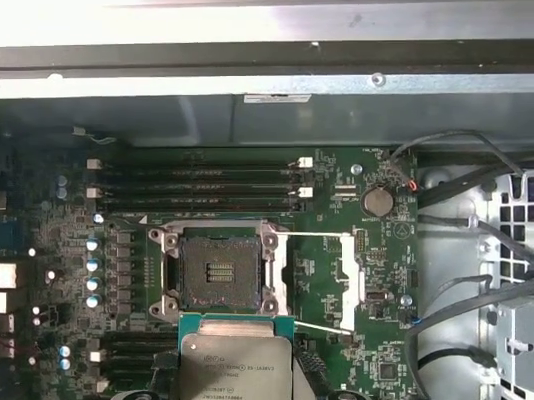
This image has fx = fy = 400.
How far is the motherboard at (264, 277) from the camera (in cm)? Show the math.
Real size ≈ 27.8 cm
Edges: (36, 274), (417, 280)
Size in pixels = sqrt((417 - 36)^2 + (280 - 274)^2) = 381 px
Depth = focal length * real size / size in pixels = 400 * 27.8 / 381 = 29.2 cm
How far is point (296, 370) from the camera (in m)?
0.142
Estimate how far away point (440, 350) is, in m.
0.291
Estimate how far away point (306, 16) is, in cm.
31.1
